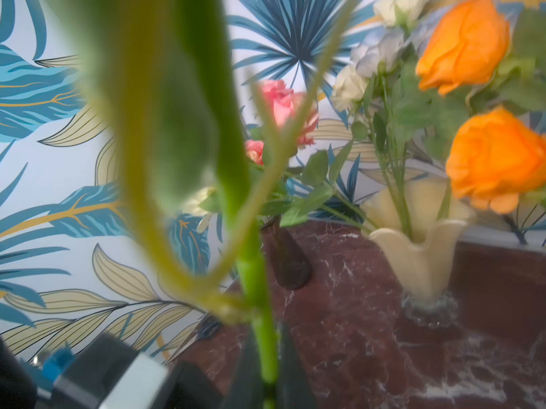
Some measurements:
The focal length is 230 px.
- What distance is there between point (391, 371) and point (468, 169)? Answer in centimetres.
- 36.8 centimeters
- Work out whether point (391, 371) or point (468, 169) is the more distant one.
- Point (391, 371)
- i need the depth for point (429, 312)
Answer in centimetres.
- 42.9 centimeters
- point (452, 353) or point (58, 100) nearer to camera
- Point (452, 353)
